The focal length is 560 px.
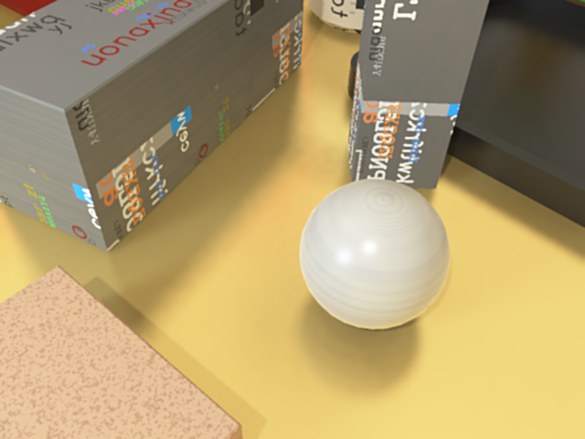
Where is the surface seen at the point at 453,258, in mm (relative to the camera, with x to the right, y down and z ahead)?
(73, 17, 251)

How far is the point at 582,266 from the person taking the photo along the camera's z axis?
25.0cm

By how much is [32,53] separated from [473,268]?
0.671 ft

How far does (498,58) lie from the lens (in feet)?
1.231

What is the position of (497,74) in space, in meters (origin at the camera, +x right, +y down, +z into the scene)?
(0.132, -0.093, 0.360)

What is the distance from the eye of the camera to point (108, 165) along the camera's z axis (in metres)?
0.227

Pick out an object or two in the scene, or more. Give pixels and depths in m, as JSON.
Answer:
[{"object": "ball", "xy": [375, 253], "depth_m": 0.186}]

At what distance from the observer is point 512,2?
0.433 meters

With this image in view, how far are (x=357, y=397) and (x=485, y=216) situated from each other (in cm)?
11.8

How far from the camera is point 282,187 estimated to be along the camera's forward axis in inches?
11.09

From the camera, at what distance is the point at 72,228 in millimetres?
249

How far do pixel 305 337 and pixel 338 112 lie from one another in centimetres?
15.8

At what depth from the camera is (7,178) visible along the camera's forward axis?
24.8cm

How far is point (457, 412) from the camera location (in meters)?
0.200

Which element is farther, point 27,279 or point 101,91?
point 27,279

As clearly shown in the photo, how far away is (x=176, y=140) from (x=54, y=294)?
99mm

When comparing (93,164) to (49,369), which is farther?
(93,164)

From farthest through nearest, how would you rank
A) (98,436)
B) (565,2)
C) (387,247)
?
(565,2)
(387,247)
(98,436)
